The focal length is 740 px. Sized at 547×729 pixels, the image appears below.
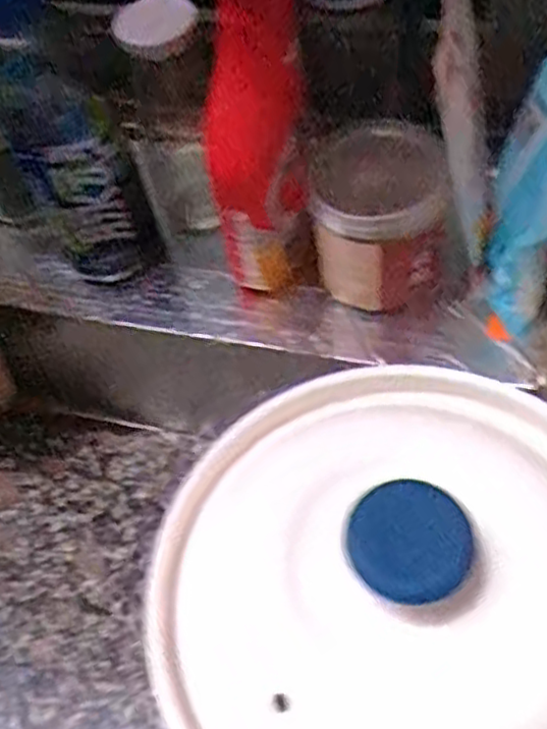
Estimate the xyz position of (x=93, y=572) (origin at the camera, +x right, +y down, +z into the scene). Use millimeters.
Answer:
(-129, 149, 527)

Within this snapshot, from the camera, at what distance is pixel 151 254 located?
511 mm

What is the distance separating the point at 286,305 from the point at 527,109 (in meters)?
0.191

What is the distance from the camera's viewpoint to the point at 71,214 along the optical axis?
0.486 metres

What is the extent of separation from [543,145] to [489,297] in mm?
91

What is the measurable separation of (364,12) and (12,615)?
1.473 feet

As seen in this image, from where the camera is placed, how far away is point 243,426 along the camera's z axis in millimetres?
354

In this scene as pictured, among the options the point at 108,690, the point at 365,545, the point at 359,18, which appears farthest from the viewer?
the point at 108,690

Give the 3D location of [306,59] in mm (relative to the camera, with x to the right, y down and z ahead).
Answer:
(18, -172, 412)

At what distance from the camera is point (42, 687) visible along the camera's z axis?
1.588 feet

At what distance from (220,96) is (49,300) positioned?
0.218m

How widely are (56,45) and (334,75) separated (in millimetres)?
158

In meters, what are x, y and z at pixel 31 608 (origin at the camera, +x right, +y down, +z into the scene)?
(-0.169, 0.170, 0.515)

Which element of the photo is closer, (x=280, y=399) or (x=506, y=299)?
(x=280, y=399)

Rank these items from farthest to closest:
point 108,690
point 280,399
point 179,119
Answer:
point 179,119 > point 108,690 > point 280,399

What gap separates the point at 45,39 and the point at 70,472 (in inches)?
12.76

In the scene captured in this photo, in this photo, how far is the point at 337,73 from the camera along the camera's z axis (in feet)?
1.382

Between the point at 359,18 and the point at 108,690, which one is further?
the point at 108,690

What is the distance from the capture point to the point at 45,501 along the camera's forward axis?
1.862 feet

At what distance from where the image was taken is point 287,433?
1.175 ft

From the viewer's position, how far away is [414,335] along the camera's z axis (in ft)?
1.538

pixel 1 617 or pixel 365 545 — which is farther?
pixel 1 617

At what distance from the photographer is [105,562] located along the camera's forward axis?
0.530 meters
